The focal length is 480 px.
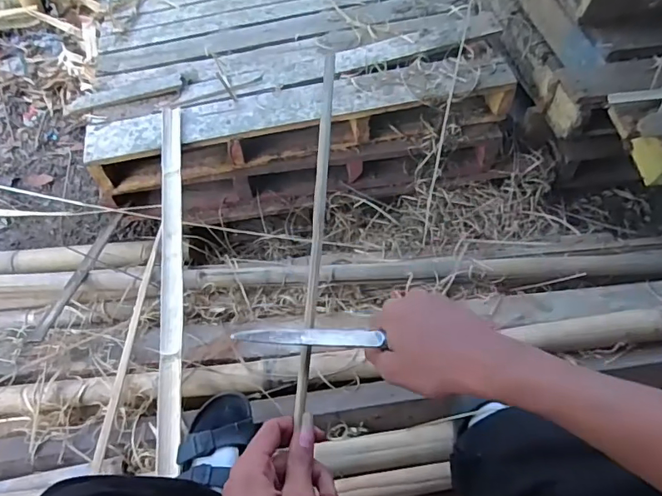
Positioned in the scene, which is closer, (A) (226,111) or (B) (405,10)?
(A) (226,111)

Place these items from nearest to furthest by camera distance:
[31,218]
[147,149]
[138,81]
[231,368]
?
[231,368]
[147,149]
[138,81]
[31,218]

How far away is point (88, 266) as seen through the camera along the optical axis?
3.310 feet

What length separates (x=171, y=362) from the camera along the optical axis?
801mm

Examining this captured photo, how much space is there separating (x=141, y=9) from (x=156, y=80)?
1.146 ft

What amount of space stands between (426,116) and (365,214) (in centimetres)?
28.4

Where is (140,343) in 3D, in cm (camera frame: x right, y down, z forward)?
(-38.4, 19.2, 93.9)

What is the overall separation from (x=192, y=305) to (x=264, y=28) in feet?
2.469

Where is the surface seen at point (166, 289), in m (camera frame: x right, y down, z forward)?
(-0.306, 0.076, 0.868)

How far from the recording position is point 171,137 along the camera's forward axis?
1038 mm

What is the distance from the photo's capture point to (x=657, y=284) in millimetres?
920

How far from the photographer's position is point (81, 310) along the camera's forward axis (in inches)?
39.04

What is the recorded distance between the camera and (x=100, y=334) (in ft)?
3.049

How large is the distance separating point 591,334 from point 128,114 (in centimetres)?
104.2

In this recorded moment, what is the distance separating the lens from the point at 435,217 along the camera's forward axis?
1203 mm

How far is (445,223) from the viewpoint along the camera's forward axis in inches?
47.19

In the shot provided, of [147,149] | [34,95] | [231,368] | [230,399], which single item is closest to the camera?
[230,399]

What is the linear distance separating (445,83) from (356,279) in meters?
0.488

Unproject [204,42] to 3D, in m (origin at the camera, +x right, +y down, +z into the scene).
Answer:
(-0.334, -0.542, 1.242)

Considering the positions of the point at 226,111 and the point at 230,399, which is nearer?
the point at 230,399

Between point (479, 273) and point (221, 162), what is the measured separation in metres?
0.631

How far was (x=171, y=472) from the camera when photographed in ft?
2.335

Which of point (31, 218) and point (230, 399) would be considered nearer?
point (230, 399)
